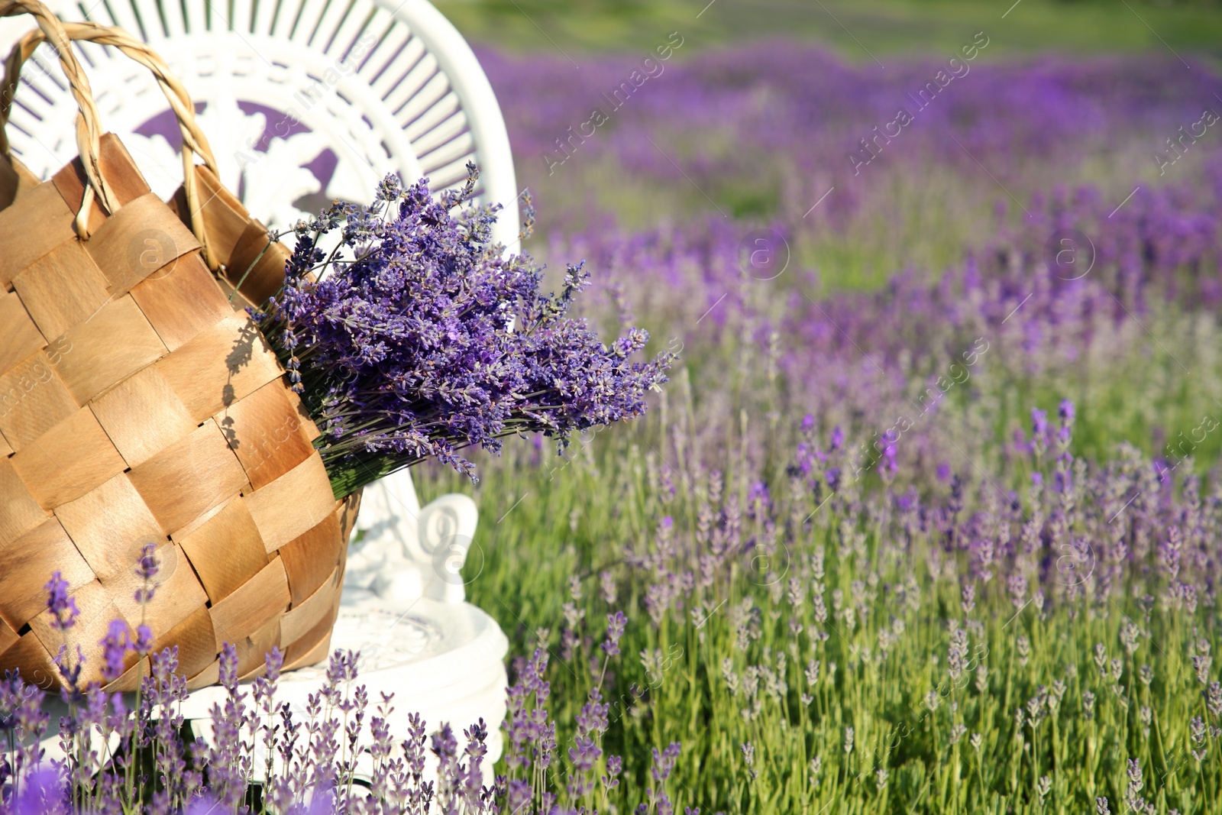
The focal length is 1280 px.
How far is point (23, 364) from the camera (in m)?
0.77
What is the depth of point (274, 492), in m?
0.80
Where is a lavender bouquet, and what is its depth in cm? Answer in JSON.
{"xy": [439, 337], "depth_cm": 80.1}
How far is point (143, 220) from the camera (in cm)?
78.4
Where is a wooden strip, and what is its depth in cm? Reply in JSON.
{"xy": [220, 367], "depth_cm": 78.8}
